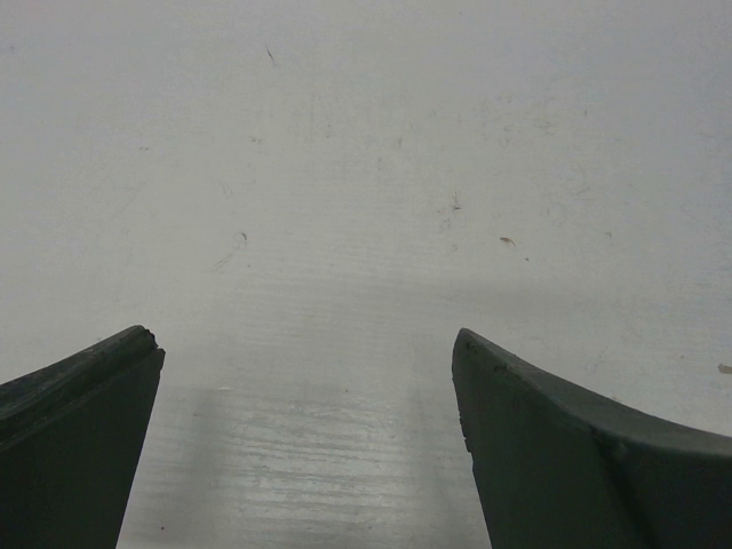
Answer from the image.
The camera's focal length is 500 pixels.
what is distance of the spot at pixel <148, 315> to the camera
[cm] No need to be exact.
19

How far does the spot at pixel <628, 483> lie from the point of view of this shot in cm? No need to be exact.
7

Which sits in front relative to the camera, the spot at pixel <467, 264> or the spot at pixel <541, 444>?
spot at pixel <541, 444>

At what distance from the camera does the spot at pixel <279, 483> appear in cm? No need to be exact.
17

